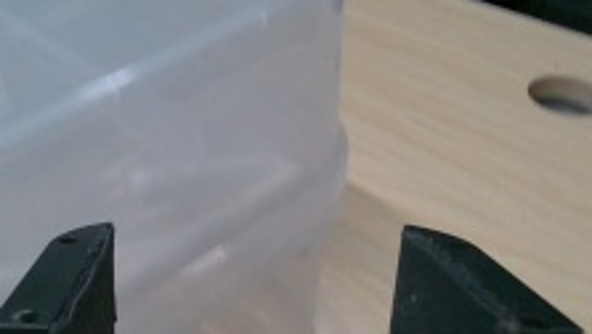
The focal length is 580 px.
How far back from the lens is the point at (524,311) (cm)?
7.6

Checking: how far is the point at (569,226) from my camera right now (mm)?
341

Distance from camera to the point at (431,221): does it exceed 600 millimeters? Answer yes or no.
No.

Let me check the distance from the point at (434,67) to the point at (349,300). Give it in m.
0.232

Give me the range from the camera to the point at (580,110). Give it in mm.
449

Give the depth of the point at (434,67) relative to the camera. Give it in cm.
46.4

